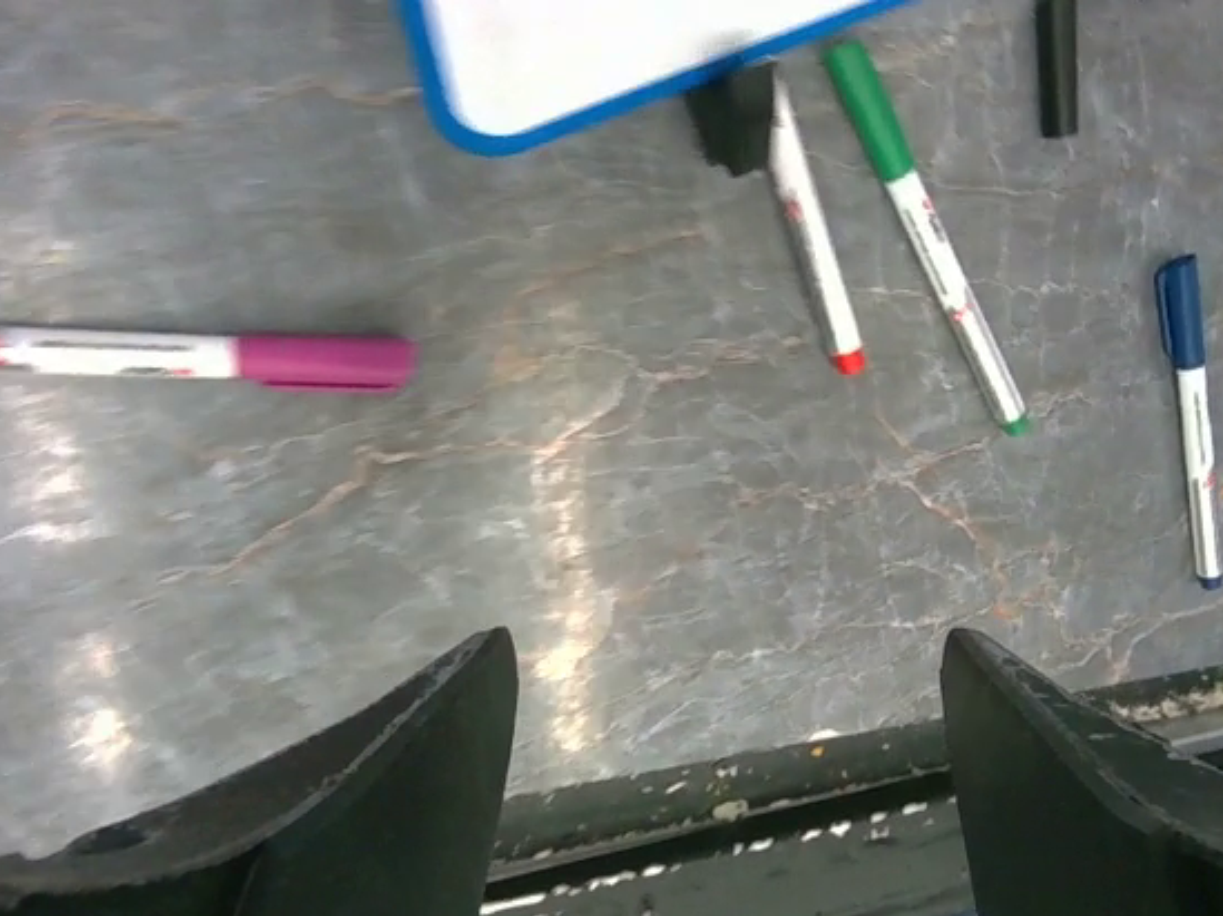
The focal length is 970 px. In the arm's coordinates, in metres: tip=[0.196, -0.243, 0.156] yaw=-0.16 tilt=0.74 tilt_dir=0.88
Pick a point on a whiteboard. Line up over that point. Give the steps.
Whiteboard: pixel (540, 67)
Going straight down, the gripper lands at: (518, 485)
Error right in the image ≈ 0.002 m
Error up in the image ≈ 0.104 m
Image right, in the arm's axes = (cos(yaw), sin(yaw)) = (cos(-0.16), sin(-0.16)) = (0.987, -0.159)
Image up, in the arm's axes = (-sin(yaw), cos(yaw)) = (0.159, 0.987)
Move = error right · image right + error up · image up = 0.002 · (0.987, -0.159) + 0.104 · (0.159, 0.987) = (0.019, 0.102) m
Target = tip + move = (0.196, -0.243) + (0.019, 0.102) = (0.215, -0.141) m
Distance to move = √(0.019² + 0.102²) = 0.104 m
Lined up before moving (within 0.02 m)? 0.104 ≥ 0.02, so no
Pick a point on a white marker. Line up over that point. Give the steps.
White marker: pixel (787, 168)
Going straight down, the gripper lands at: (518, 485)
Error right in the image ≈ 0.079 m
Error up in the image ≈ 0.089 m
Image right, in the arm's axes = (cos(yaw), sin(yaw)) = (cos(-0.16), sin(-0.16)) = (0.987, -0.159)
Image up, in the arm's axes = (-sin(yaw), cos(yaw)) = (0.159, 0.987)
Move = error right · image right + error up · image up = 0.079 · (0.987, -0.159) + 0.089 · (0.159, 0.987) = (0.092, 0.075) m
Target = tip + move = (0.196, -0.243) + (0.092, 0.075) = (0.288, -0.168) m
Distance to move = √(0.092² + 0.075²) = 0.119 m
Lined up before moving (within 0.02 m)? 0.119 ≥ 0.02, so no
